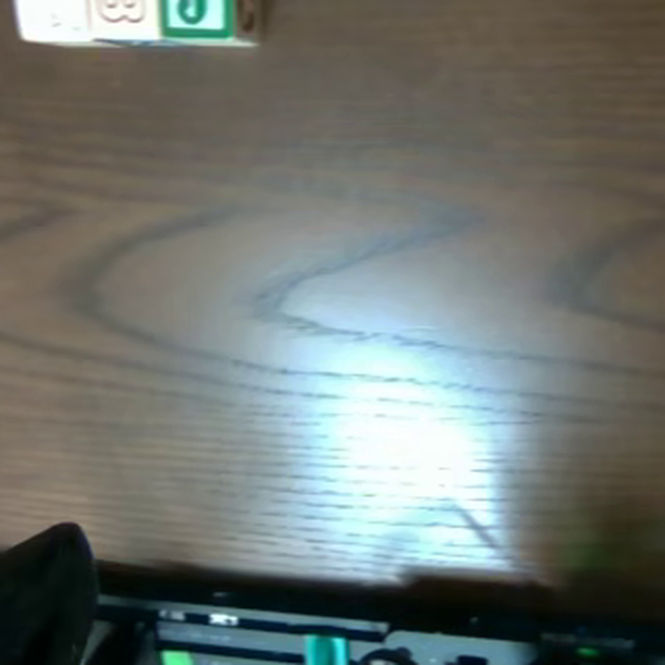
The camera is separated from the whitish block at pixel column 67, row 1 by 26 cm.
In the plane at right angles to the fingers, the tool must move to align with the whitish block at pixel column 67, row 1 by 14 cm left and 8 cm up.
